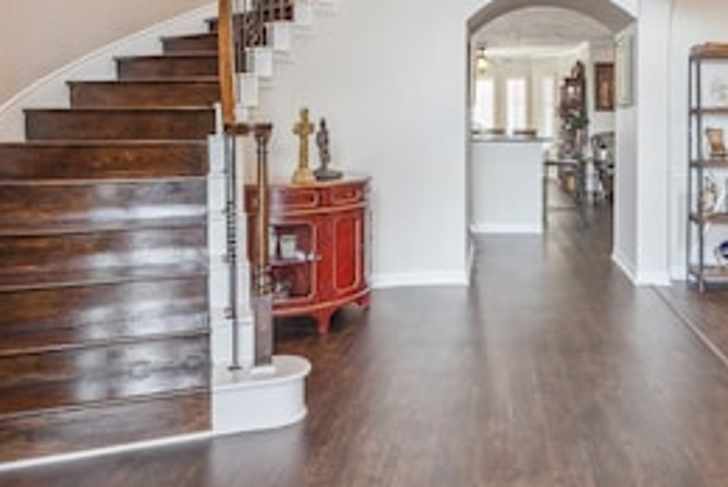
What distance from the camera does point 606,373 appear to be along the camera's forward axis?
153 inches

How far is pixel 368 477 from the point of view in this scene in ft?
9.63

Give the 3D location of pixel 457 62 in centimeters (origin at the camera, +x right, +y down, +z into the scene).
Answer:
(72, -136, 568)

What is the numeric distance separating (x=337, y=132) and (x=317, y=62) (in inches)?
21.1

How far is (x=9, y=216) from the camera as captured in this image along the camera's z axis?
375cm

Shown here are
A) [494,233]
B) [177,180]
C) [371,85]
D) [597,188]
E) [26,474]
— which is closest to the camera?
[26,474]

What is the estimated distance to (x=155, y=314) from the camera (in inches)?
140

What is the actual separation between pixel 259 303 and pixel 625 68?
4047mm

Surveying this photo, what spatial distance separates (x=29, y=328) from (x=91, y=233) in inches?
17.7

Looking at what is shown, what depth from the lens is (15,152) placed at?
4.17m

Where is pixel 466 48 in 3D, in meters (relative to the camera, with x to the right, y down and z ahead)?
(0.78, -1.48, 5.71)

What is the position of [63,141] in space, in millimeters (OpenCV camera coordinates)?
(-1526, -560, 4245)

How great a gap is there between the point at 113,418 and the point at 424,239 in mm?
3047

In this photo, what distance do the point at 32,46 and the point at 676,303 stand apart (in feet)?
14.2

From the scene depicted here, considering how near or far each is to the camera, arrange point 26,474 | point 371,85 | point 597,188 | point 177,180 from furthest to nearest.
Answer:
point 597,188 > point 371,85 > point 177,180 > point 26,474

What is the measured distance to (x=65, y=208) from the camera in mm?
3739

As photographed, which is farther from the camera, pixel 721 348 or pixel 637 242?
pixel 637 242

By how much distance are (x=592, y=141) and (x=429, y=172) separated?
7283mm

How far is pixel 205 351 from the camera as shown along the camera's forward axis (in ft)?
11.7

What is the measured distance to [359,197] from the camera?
202 inches

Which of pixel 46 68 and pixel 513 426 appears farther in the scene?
pixel 46 68

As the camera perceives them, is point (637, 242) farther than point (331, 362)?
Yes

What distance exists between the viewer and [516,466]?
2950 millimetres
